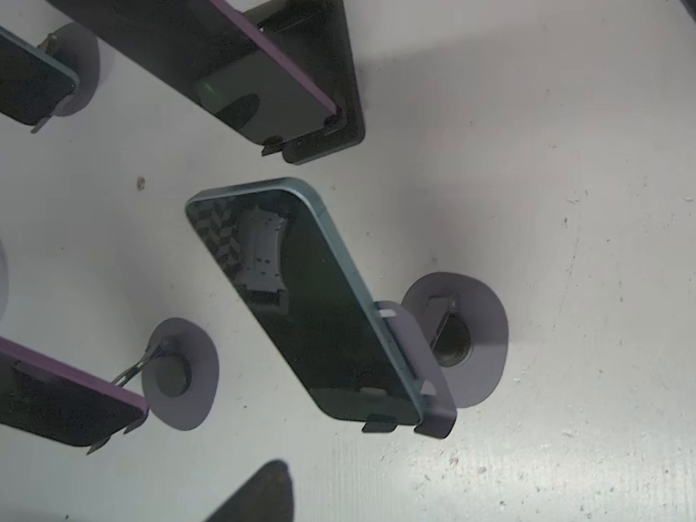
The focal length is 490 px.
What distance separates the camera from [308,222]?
213mm

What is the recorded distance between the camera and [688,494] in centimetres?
24.7

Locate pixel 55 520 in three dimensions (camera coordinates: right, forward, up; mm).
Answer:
(-252, 570, -219)

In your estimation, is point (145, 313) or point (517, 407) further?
point (145, 313)

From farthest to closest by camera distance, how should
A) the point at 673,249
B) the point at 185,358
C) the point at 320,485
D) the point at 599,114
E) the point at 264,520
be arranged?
the point at 185,358 > the point at 320,485 > the point at 599,114 > the point at 673,249 > the point at 264,520

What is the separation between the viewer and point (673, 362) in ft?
0.82

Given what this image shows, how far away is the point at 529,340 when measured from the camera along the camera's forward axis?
0.30 meters

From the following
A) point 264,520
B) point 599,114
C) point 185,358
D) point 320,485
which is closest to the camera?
point 264,520

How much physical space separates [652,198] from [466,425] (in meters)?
0.18

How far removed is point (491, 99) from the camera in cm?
30.8

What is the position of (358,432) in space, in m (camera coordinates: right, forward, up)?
(0.013, 0.375, -0.115)

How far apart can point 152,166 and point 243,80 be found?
0.21 meters

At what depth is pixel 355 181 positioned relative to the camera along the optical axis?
0.37 meters

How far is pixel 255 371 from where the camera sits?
429mm

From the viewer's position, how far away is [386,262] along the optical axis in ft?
1.18

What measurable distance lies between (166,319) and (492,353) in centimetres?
29.4

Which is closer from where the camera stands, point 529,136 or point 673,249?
point 673,249

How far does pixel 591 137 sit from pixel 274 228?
192 mm

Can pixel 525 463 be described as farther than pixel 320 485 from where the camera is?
No

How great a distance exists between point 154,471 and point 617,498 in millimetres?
384

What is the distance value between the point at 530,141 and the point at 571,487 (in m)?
0.20

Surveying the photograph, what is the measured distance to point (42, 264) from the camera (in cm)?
58.3

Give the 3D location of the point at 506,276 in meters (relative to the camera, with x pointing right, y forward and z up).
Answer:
(0.104, 0.306, -0.010)
